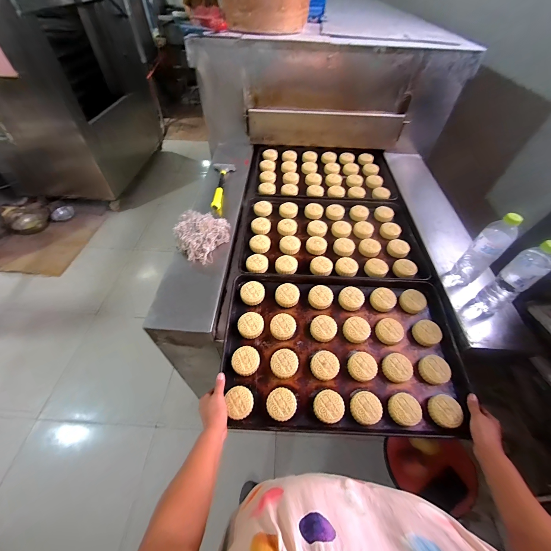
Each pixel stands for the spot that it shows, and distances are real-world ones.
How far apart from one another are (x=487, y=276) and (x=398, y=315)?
35.0 cm

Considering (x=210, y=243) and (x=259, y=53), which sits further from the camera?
(x=259, y=53)

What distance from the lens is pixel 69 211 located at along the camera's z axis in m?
2.25

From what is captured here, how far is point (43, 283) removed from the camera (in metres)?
1.75

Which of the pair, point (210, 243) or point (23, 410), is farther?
point (23, 410)

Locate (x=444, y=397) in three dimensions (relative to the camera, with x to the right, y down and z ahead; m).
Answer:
(0.398, 0.287, 0.601)

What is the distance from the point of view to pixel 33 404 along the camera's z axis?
53.28 inches

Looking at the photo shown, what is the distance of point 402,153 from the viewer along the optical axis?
1241 millimetres

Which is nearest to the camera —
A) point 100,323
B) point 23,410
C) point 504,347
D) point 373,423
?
point 373,423

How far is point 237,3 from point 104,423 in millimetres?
2018

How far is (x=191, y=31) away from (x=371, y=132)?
84.2 centimetres

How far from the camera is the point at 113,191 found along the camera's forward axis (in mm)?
2150

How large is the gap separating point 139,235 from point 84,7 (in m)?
1.58

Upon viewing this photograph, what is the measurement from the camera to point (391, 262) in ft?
2.82

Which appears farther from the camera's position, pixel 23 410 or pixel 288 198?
pixel 23 410

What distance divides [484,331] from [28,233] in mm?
3074

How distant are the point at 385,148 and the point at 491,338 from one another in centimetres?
97.2

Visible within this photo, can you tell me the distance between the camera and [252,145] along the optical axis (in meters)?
1.24

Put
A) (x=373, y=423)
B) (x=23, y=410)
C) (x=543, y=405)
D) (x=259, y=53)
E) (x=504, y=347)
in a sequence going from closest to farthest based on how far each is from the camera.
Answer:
(x=373, y=423)
(x=504, y=347)
(x=543, y=405)
(x=259, y=53)
(x=23, y=410)

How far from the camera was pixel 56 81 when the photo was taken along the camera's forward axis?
1594mm

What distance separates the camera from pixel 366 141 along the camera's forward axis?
121.4 cm

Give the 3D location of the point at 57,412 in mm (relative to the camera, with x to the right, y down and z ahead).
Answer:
(-1163, 728, 1363)

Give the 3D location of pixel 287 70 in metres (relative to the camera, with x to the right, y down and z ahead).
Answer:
(0.052, -0.848, 1.059)
